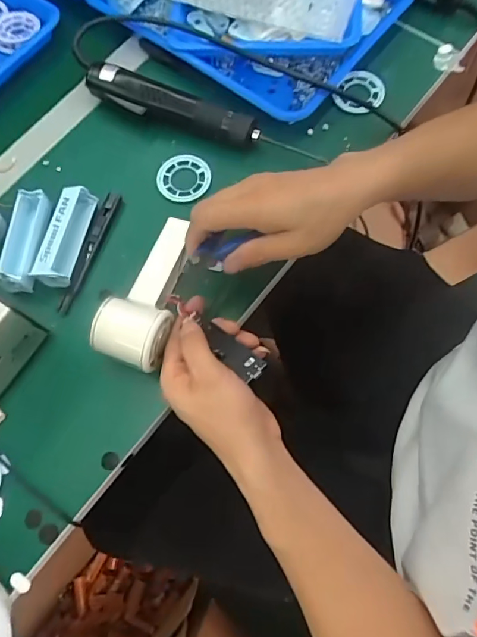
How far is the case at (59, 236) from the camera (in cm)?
46.1
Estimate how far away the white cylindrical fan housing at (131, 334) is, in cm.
41.8
